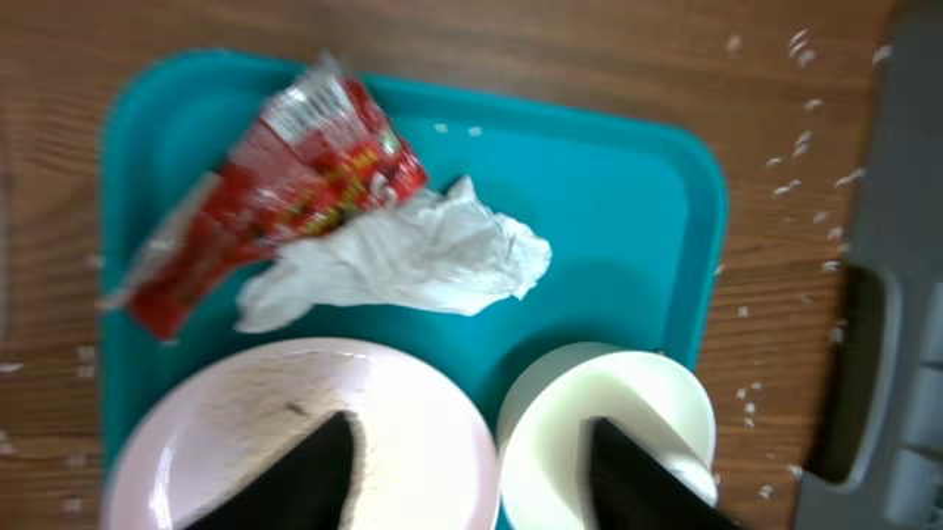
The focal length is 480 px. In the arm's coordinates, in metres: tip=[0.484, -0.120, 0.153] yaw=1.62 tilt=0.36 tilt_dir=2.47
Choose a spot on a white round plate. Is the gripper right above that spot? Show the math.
White round plate: pixel (224, 424)
Spot straight below the gripper: (404, 293)
Gap right in the image ≈ -0.086 m
Gap up in the image ≈ -0.071 m
Image right, in the arm's axes = (cos(yaw), sin(yaw)) = (cos(1.62), sin(1.62)) = (-0.049, 0.999)
Image up, in the arm's axes = (-sin(yaw), cos(yaw)) = (-0.999, -0.049)
Move = gap right * image right + gap up * image up = -0.086 * (-0.049, 0.999) + (-0.071) * (-0.999, -0.049) = (0.075, -0.082) m
Target = tip + move = (0.484, -0.120) + (0.075, -0.082) = (0.559, -0.202) m
Length of the move = sqrt(0.075^2 + (-0.082)^2) = 0.111 m
Lined up (within 0.02 m)? 0.111 >= 0.02, so no
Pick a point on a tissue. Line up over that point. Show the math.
Tissue: pixel (433, 255)
Spot straight below the gripper: (404, 293)
Gap right in the image ≈ 0.014 m
Gap up in the image ≈ 0.015 m
Image right, in the arm's axes = (cos(yaw), sin(yaw)) = (cos(1.62), sin(1.62)) = (-0.049, 0.999)
Image up, in the arm's axes = (-sin(yaw), cos(yaw)) = (-0.999, -0.049)
Move = gap right * image right + gap up * image up = 0.014 * (-0.049, 0.999) + 0.015 * (-0.999, -0.049) = (-0.016, 0.013) m
Target = tip + move = (0.484, -0.120) + (-0.016, 0.013) = (0.468, -0.107) m
Length of the move = sqrt((-0.016)^2 + 0.013^2) = 0.021 m
Lined up before the move (within 0.02 m)? 0.021 >= 0.02, so no
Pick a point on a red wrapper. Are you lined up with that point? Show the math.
Red wrapper: pixel (321, 164)
Spot straight below the gripper: (404, 293)
Gap right in the image ≈ -0.032 m
Gap up in the image ≈ 0.055 m
Image right, in the arm's axes = (cos(yaw), sin(yaw)) = (cos(1.62), sin(1.62)) = (-0.049, 0.999)
Image up, in the arm's axes = (-sin(yaw), cos(yaw)) = (-0.999, -0.049)
Move = gap right * image right + gap up * image up = -0.032 * (-0.049, 0.999) + 0.055 * (-0.999, -0.049) = (-0.053, -0.035) m
Target = tip + move = (0.484, -0.120) + (-0.053, -0.035) = (0.431, -0.155) m
Length of the move = sqrt((-0.053)^2 + (-0.035)^2) = 0.064 m
Lined up (within 0.02 m)? 0.064 >= 0.02, so no
